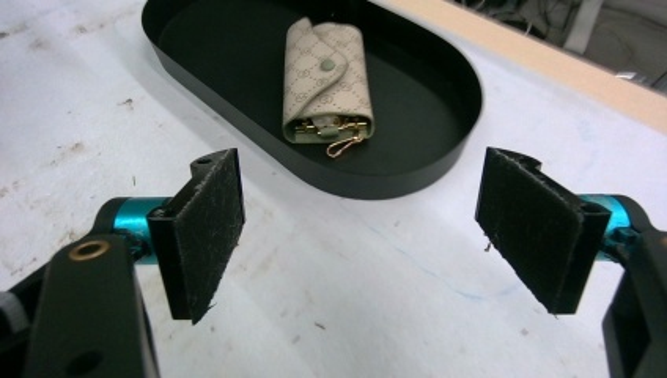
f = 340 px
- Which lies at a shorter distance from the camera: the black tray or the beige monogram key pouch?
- The beige monogram key pouch.
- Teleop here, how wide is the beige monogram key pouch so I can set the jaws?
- 6 centimeters.
